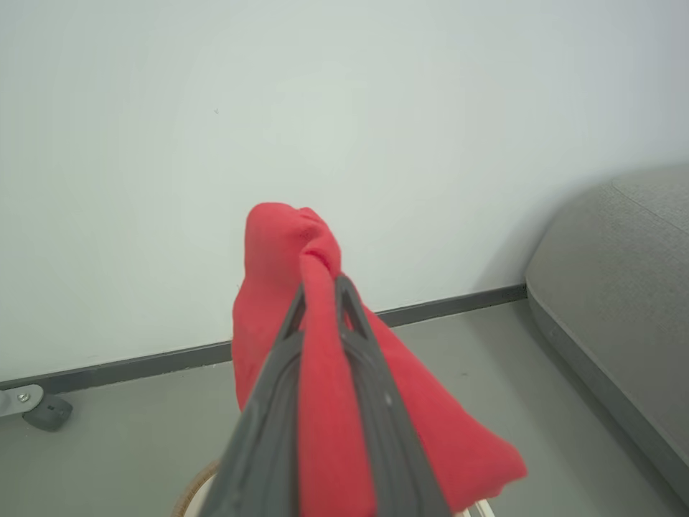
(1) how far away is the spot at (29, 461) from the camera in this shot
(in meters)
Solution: 0.450 m
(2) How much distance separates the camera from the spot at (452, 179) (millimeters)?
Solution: 520 mm
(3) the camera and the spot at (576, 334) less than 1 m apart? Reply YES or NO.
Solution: YES
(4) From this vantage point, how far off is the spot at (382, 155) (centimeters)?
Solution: 46.1 cm
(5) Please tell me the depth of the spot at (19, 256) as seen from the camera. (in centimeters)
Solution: 38.8 cm
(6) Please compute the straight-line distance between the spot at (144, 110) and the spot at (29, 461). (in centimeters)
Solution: 53.0 cm
